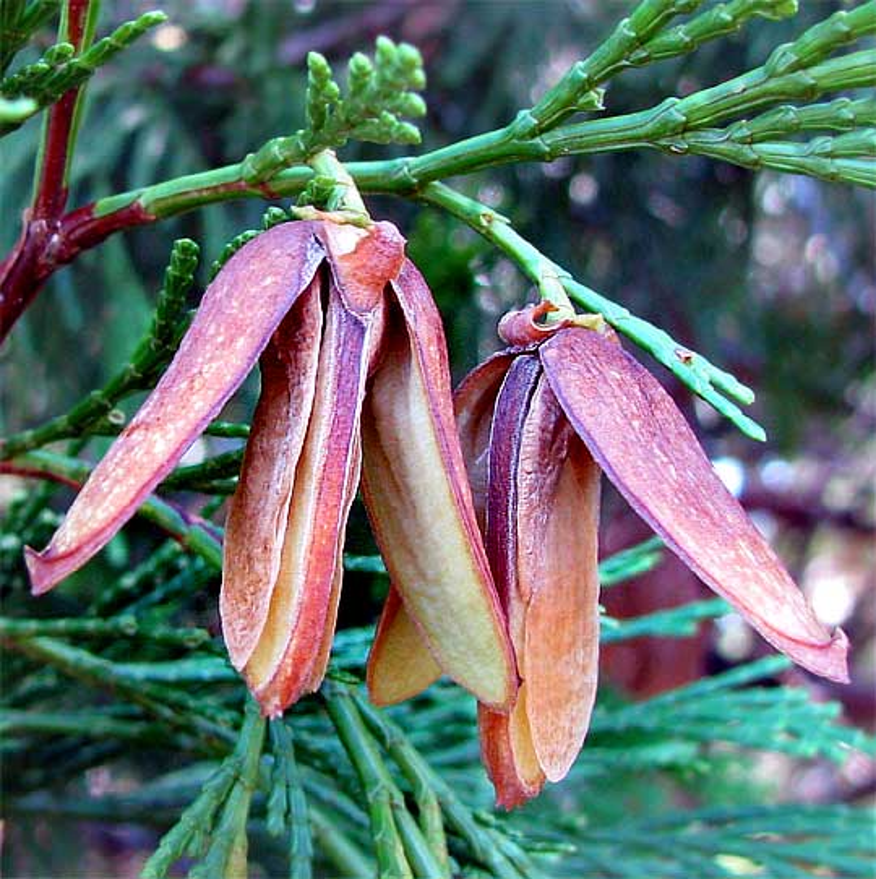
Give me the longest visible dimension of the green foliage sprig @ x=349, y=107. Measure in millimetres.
11 mm
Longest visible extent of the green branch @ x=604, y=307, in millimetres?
22 mm
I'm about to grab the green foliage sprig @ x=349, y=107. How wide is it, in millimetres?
5 mm
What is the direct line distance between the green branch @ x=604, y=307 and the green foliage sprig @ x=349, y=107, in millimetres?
18 mm
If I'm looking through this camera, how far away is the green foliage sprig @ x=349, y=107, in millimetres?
90 mm
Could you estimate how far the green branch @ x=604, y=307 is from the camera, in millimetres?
97 mm
